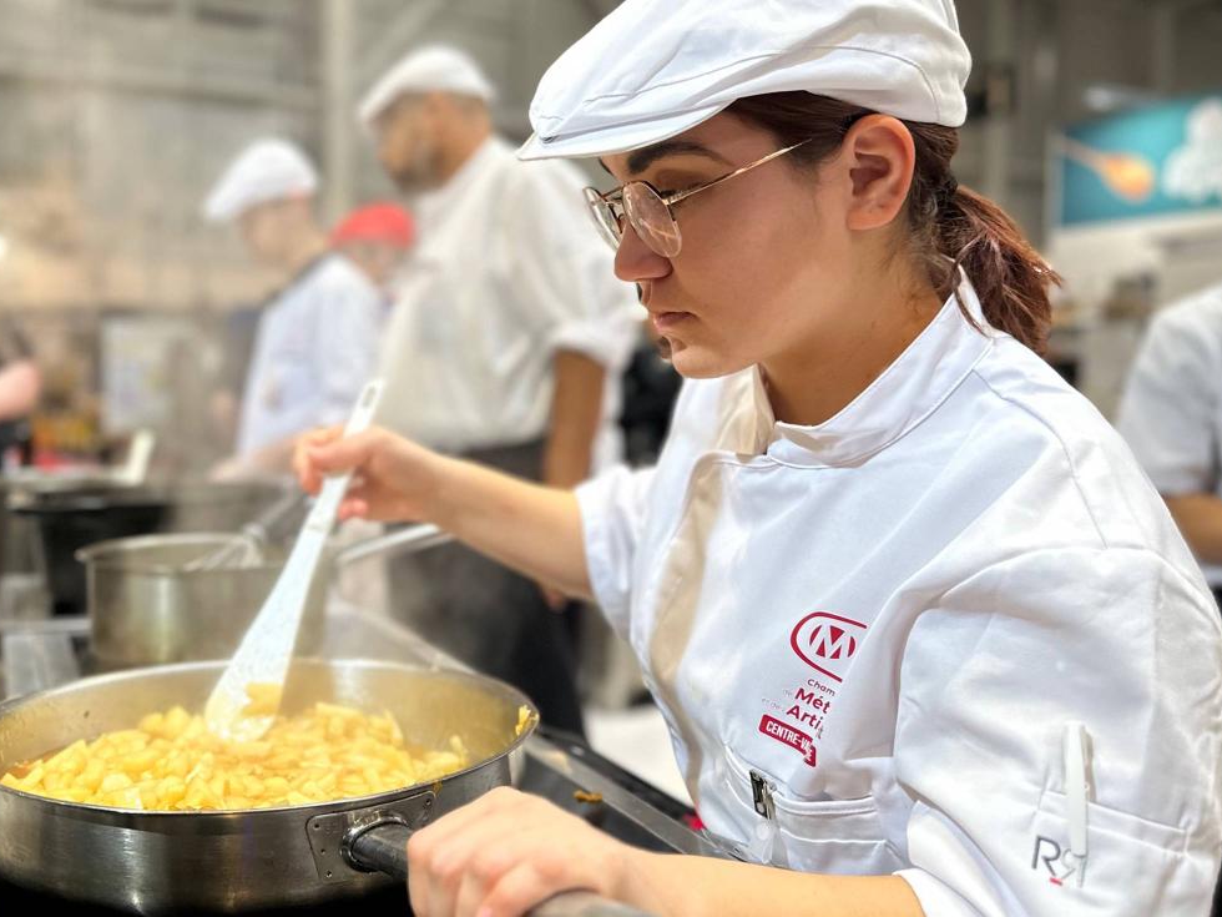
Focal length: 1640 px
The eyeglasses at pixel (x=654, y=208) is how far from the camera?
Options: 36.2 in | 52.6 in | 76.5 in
36.2 in
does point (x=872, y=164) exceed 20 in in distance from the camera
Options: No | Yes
Yes
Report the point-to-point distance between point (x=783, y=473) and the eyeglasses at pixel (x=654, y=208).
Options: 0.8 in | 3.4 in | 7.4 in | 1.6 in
7.4 in
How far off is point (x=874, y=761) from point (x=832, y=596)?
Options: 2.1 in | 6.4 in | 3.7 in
3.7 in
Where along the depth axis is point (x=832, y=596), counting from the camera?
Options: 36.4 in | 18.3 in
36.4 in
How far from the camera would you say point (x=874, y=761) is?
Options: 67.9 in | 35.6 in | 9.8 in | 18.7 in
35.6 in
